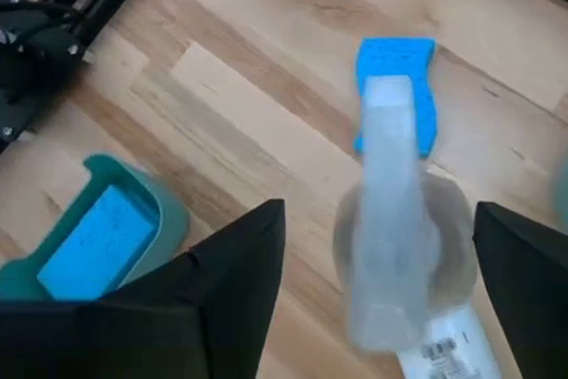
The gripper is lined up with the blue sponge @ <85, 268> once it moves 23.5cm to the left and 17.7cm down.
